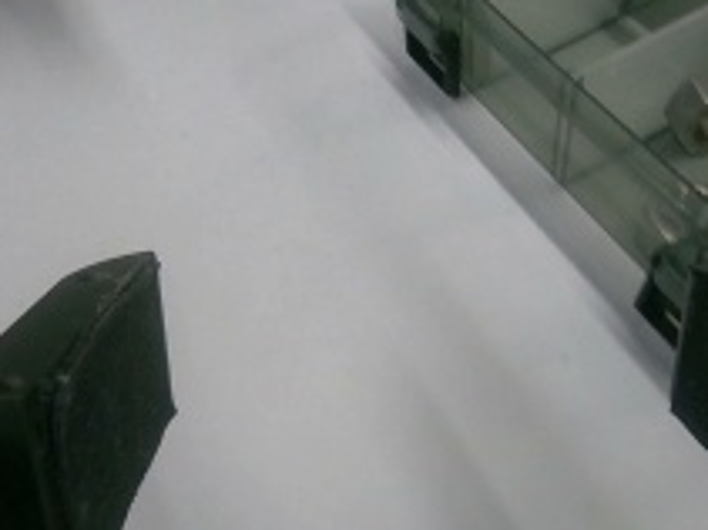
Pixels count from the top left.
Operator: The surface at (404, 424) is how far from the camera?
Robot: 17.8 centimetres
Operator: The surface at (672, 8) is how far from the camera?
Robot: 22.9 centimetres
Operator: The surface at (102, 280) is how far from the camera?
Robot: 9.3 centimetres
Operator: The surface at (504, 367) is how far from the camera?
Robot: 18.3 centimetres
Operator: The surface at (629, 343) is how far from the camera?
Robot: 18.2 centimetres
